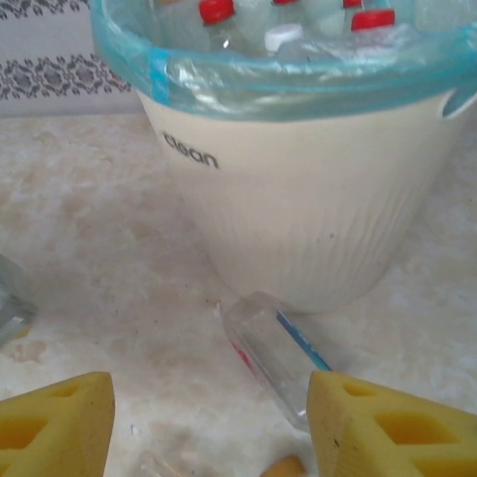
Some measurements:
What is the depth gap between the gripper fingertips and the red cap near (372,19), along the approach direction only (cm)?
25.4 centimetres.
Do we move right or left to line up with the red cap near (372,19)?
Right.
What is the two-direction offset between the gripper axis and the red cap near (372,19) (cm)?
Right 12.0 centimetres; up 9.6 centimetres.
